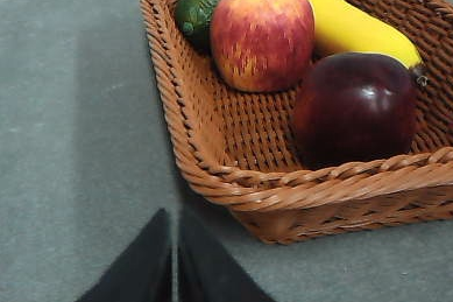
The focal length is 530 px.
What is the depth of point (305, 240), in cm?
26.6
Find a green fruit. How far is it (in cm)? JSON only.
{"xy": [207, 4], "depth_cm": 38.6}
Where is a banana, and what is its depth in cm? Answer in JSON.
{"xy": [319, 4], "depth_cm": 37.5}
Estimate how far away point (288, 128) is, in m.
0.330
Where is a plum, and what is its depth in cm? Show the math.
Pixel: (356, 107)
Opposite edges: (292, 116), (417, 97)
Span in pixels = √((417 − 292)² + (116 − 97)²) = 126 px
Actual span ≈ 6.3 cm
Distance = focal length × actual span ÷ span in pixels = 530 × 6.3 ÷ 126 = 26.5 cm
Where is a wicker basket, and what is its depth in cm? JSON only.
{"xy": [341, 195], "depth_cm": 21.0}
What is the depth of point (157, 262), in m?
0.095
